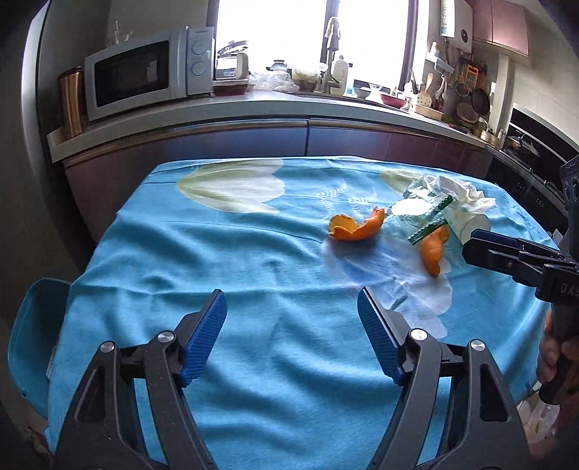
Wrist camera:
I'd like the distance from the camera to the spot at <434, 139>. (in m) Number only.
0.791
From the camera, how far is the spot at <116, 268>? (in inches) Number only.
6.4
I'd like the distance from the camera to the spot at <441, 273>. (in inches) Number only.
7.8
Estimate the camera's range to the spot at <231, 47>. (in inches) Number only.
26.7
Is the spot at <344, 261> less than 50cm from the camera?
yes
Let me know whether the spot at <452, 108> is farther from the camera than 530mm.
yes
